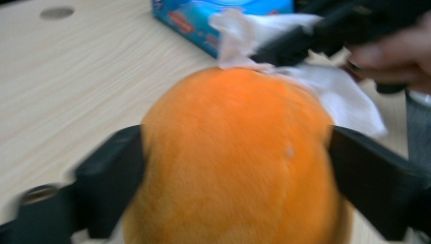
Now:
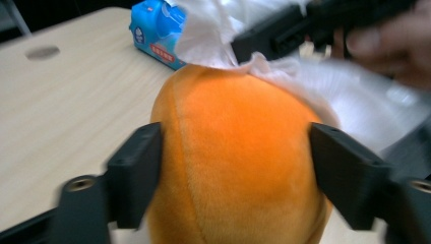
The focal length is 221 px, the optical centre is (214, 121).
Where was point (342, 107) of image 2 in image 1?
moved
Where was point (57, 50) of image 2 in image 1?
[71, 11]
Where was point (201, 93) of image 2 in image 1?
moved
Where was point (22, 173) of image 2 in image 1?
[30, 132]
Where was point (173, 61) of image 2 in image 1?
[191, 32]
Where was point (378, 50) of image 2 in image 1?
moved
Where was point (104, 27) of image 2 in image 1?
out of view
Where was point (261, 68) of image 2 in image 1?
moved
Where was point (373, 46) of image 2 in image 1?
moved
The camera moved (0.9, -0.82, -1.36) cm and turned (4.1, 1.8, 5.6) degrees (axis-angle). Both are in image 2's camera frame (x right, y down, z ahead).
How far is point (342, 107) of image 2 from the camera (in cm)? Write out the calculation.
Match in image 1: it moved, so can't triangulate
Depth by eye ≈ 13.8 cm
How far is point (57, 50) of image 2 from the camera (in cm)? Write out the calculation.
Match in image 1: (71, 11)
Lens distortion: small
Corrected for the turn = (71, 11) rotated by (-4.1, -1.8, -5.6) degrees = (56, 42)
Shift in y = 42 - 50 = -8 px, too small to triangulate
Depth by eye ≈ 38.0 cm
